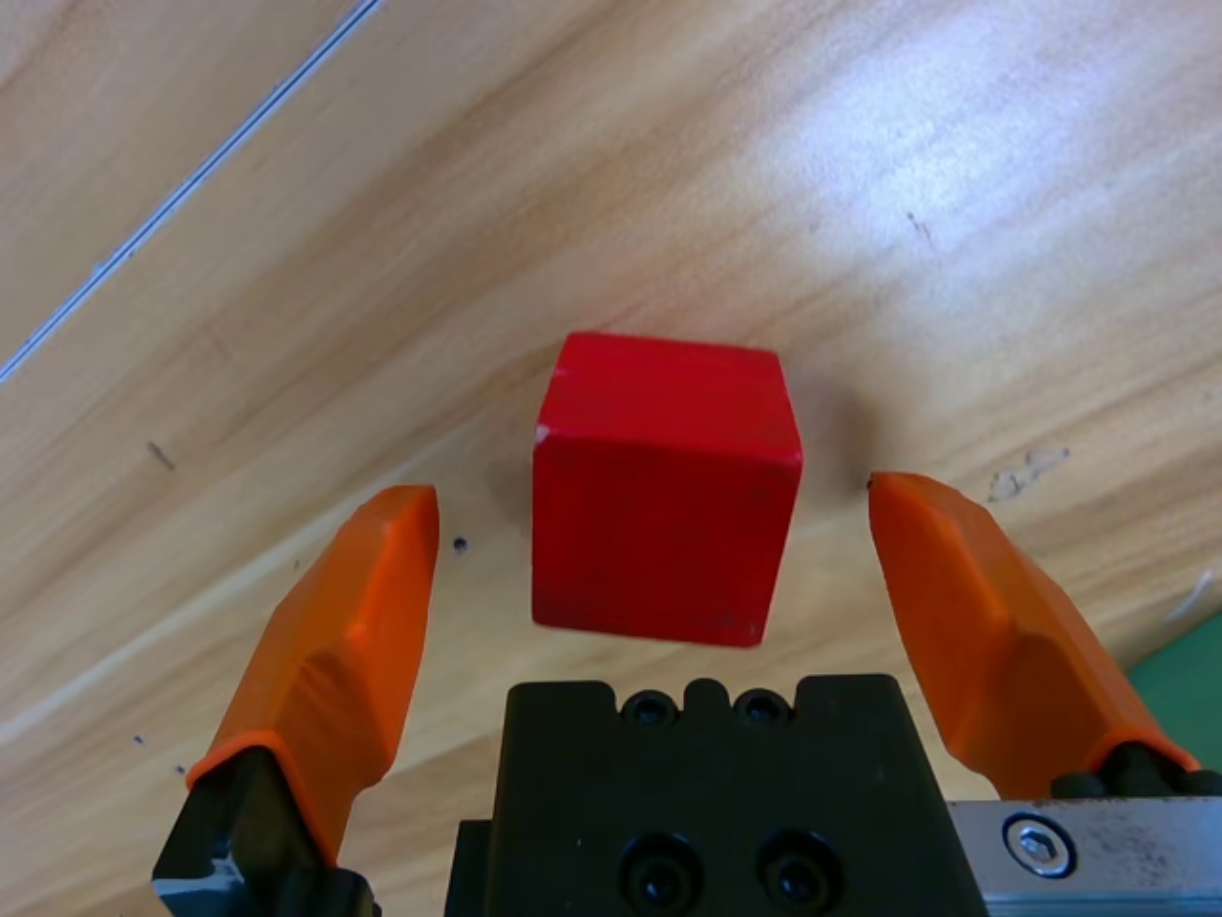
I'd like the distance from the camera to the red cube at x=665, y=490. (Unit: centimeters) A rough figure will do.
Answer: 11 cm
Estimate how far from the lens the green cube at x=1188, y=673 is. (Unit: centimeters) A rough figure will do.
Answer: 16 cm
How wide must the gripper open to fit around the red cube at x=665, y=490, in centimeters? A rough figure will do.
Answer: 4 cm
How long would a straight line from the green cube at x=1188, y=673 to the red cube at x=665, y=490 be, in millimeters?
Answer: 137 mm
